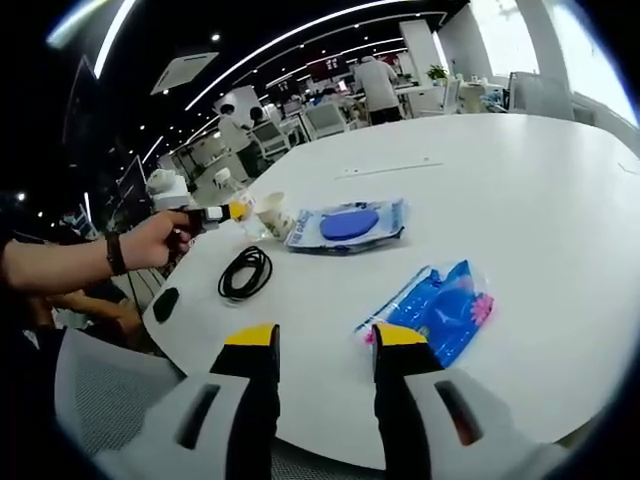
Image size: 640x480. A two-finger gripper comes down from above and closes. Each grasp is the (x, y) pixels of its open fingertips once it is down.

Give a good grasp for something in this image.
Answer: [[249, 275], [270, 273]]

